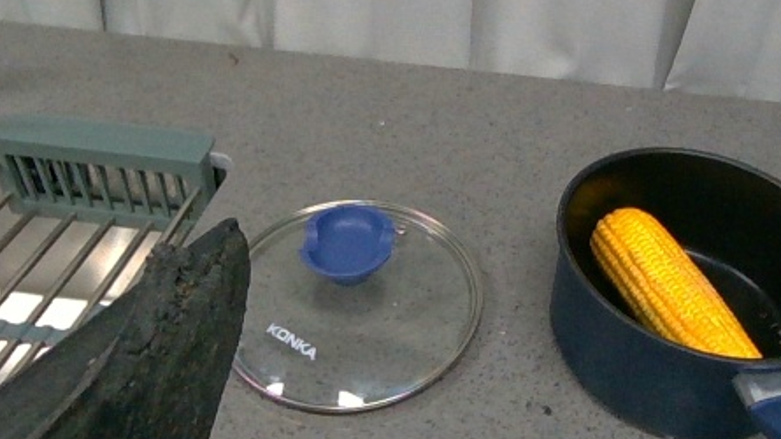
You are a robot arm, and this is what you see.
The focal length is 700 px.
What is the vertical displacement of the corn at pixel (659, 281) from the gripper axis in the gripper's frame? 22.5 cm down
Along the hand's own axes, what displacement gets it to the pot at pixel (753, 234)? 18.0 cm right, 23.3 cm down and 28.5 cm forward
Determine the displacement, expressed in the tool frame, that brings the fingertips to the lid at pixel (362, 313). 7.9 cm left, 26.7 cm down and 24.8 cm forward
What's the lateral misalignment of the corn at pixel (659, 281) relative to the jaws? 10.3 cm right
